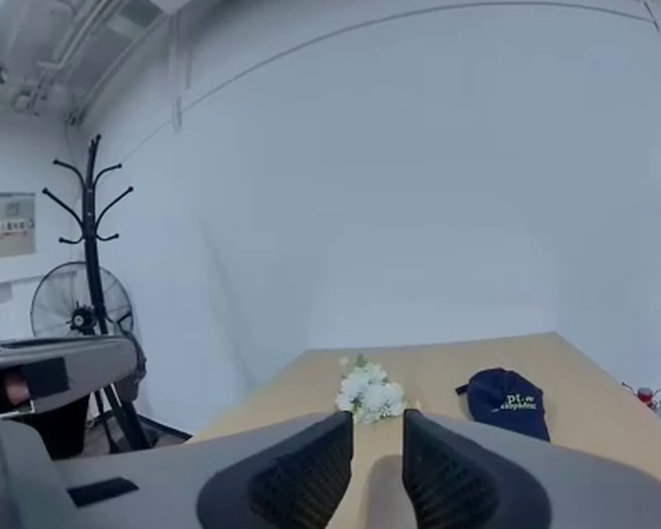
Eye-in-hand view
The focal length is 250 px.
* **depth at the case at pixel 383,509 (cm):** 26
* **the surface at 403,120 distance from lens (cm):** 97
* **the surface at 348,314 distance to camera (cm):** 110
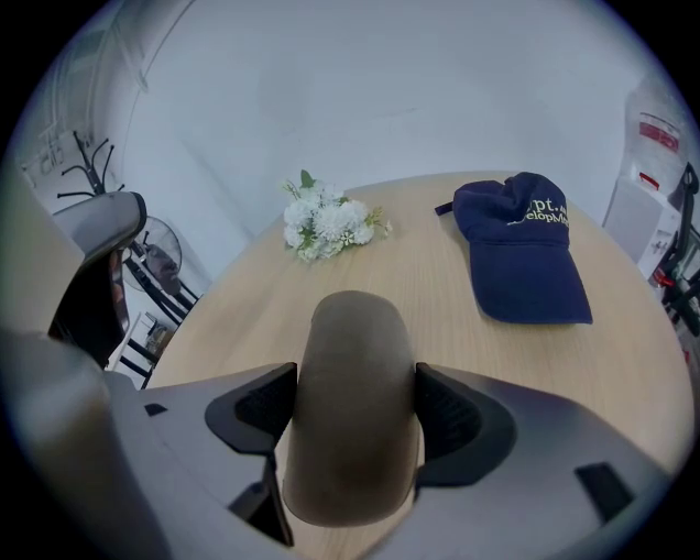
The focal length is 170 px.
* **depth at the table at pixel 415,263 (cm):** 23
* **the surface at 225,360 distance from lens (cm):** 22
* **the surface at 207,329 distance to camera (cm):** 29
